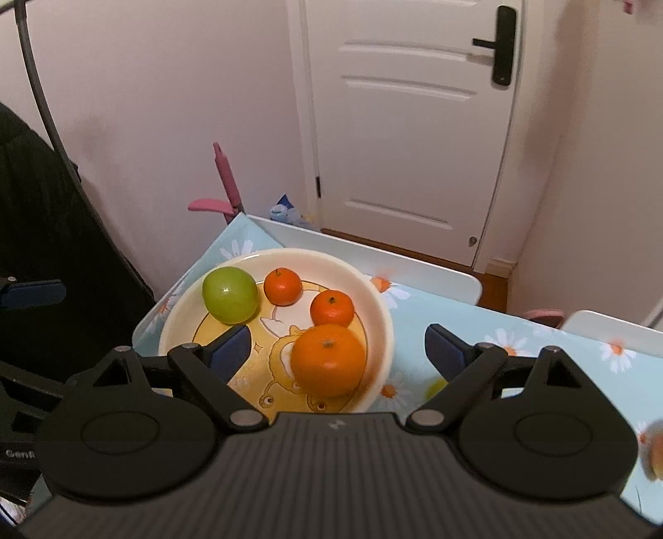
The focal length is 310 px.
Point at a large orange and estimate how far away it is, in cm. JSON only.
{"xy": [327, 358], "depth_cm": 20.6}
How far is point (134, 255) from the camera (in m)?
0.667
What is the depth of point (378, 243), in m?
1.482
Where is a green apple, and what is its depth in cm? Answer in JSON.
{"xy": [231, 298], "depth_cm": 25.3}
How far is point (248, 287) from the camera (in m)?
0.263
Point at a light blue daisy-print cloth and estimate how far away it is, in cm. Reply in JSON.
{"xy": [413, 307], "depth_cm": 29.0}
